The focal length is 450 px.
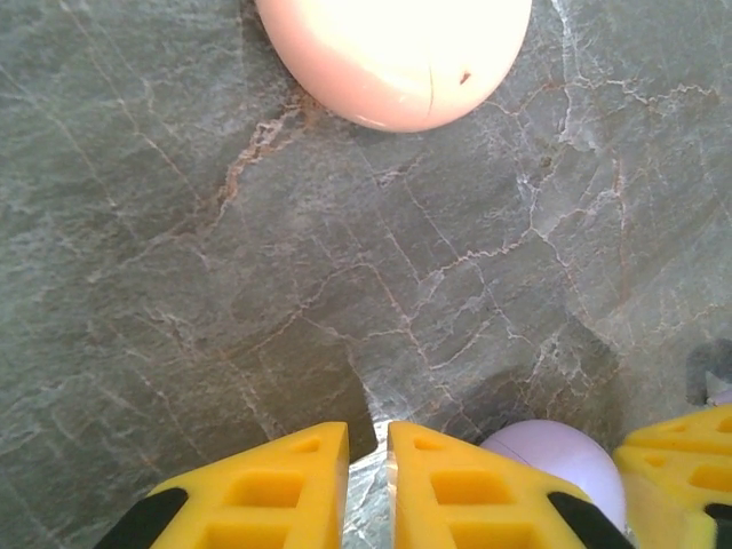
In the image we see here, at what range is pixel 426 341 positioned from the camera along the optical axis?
0.327ft

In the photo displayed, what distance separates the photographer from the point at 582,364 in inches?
4.86

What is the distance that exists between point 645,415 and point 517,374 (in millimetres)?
59

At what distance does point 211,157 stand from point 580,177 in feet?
0.295

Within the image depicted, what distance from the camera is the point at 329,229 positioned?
8.7 centimetres

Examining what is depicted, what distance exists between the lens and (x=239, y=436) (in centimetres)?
8.4

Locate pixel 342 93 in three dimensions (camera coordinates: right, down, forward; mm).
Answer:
(-3, -28, 69)

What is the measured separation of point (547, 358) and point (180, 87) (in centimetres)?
10.4

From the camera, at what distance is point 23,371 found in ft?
0.224

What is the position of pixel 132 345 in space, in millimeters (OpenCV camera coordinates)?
(-38, 12, 74)

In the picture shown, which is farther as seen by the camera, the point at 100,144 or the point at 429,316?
the point at 429,316

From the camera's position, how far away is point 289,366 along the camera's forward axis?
0.087m

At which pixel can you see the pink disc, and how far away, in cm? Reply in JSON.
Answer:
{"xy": [395, 58], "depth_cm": 6.6}

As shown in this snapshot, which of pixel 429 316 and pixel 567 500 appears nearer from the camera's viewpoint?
pixel 567 500

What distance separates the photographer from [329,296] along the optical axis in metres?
0.089

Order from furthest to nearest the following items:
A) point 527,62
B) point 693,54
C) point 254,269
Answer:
point 693,54, point 527,62, point 254,269

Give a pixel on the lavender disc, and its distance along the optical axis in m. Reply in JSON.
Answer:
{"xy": [563, 455], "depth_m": 0.101}

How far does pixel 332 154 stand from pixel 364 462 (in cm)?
6.5

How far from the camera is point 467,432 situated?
10.8 cm
